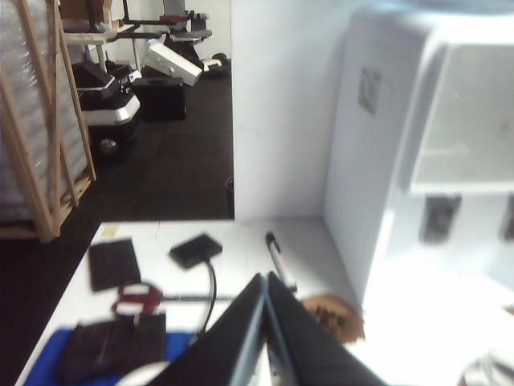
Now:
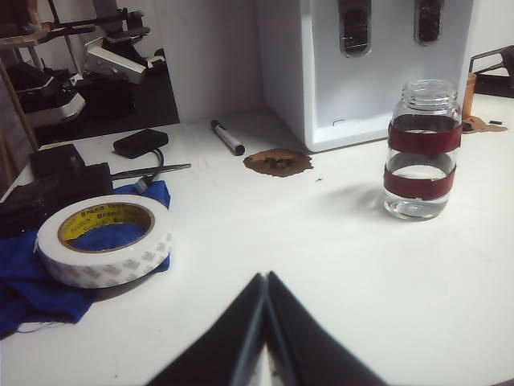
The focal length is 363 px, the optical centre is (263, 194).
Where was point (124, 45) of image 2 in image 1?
[185, 44]
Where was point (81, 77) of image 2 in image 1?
[140, 74]
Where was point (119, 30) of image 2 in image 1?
[182, 28]
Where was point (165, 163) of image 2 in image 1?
[217, 289]
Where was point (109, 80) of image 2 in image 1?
[166, 83]
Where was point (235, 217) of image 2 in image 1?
out of view
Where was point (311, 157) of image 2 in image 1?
[365, 322]
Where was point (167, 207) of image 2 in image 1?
hidden
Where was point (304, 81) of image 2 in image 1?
[374, 261]
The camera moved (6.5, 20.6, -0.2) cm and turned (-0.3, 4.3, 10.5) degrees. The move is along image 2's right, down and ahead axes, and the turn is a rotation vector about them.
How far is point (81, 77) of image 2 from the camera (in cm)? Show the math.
Match in image 1: (140, 74)
Lens distortion: small
Corrected for the turn = (140, 74) rotated by (0.3, -4.3, -10.5) degrees = (88, 96)
Parallax in y = 96 - 77 = 19 px
Pixels from centre = 96 - 194 = -98 px
Depth = (focal length · move down - pixels from centre · move ahead) / parallax = (363 · 20.6 - (-98) · (-0.2)) / 19 = (7477.8 - 19.6) / 19 = 7458.2 / 19 = 392.5 cm
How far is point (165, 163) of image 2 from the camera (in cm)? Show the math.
Match in image 1: (217, 289)
Lens distortion: small
Corrected for the turn = (217, 289) rotated by (0.3, -4.3, -10.5) degrees = (207, 297)
Parallax in y = 297 - 163 = 134 px
Pixels from centre = 297 - 194 = 103 px
Depth = (focal length · move down - pixels from centre · move ahead) / parallax = (363 · 20.6 - 103 · (-0.2)) / 134 = (7477.8 - (-20.6)) / 134 = 7498.4 / 134 = 56.0 cm
